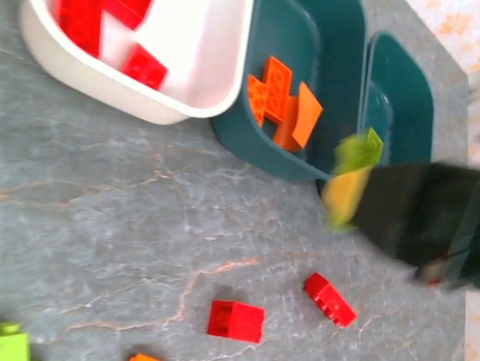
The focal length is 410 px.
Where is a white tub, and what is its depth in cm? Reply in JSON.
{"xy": [194, 31], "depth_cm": 37.8}
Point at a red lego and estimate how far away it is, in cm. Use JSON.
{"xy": [320, 290], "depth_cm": 43.3}
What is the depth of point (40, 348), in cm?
27.8
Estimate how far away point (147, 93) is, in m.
0.27
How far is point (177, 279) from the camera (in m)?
0.35
